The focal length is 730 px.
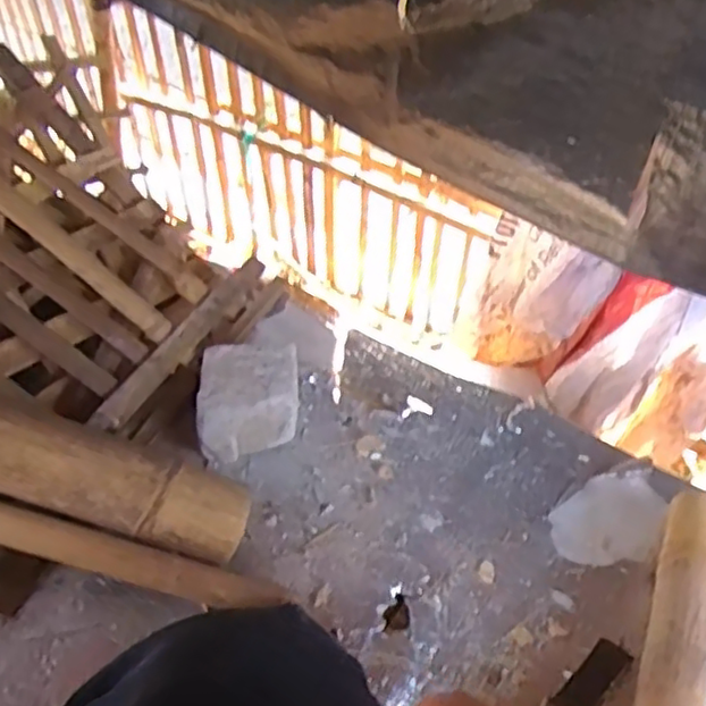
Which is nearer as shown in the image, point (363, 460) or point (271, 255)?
point (363, 460)

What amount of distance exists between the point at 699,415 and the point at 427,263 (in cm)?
78.7

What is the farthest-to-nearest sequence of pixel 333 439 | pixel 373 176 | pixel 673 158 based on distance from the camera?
pixel 373 176, pixel 673 158, pixel 333 439

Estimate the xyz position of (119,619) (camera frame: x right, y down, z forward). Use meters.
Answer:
(-0.224, 0.255, 0.696)

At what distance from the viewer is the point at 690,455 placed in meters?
1.561

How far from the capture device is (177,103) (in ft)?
6.971

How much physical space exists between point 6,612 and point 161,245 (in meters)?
0.489

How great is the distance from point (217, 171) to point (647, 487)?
164.4 centimetres

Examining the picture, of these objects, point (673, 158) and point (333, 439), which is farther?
point (673, 158)

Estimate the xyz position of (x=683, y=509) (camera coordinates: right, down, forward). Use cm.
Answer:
(35.9, 16.9, 78.9)

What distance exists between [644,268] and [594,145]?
0.806 ft

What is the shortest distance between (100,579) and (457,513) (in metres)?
0.386

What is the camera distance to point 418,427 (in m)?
0.909

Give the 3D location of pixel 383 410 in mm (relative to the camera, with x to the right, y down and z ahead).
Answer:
(39, 74, 933)

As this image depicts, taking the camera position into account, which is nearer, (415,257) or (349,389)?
(349,389)

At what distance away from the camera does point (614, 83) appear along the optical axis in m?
1.072

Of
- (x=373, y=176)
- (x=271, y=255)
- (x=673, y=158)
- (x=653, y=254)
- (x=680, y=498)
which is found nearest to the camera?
(x=680, y=498)

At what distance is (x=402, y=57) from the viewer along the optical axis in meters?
1.320

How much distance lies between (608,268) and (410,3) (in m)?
0.570

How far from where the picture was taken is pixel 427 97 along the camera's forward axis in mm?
1328

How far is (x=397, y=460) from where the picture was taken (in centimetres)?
87.5

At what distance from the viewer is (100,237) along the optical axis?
979mm

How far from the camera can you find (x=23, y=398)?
752mm
